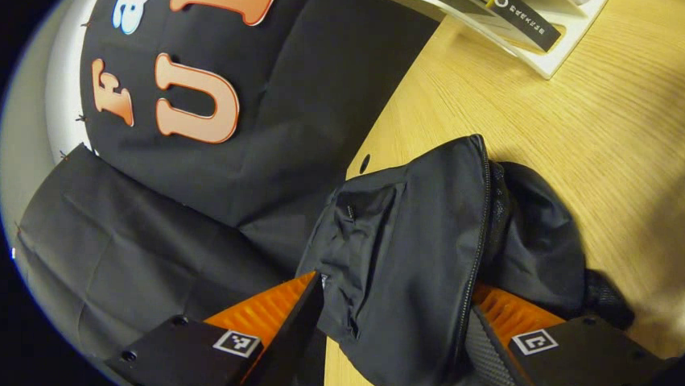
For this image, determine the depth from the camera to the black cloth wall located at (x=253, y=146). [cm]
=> 76.4 centimeters
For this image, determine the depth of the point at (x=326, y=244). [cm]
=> 38.9 centimeters
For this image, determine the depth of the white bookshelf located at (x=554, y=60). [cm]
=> 13.5 centimeters
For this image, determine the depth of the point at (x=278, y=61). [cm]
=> 55.5 centimeters
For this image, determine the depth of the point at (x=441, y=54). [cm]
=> 40.0 centimeters
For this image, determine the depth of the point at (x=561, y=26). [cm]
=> 12.0 centimeters
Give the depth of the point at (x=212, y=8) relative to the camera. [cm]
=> 41.8 centimeters
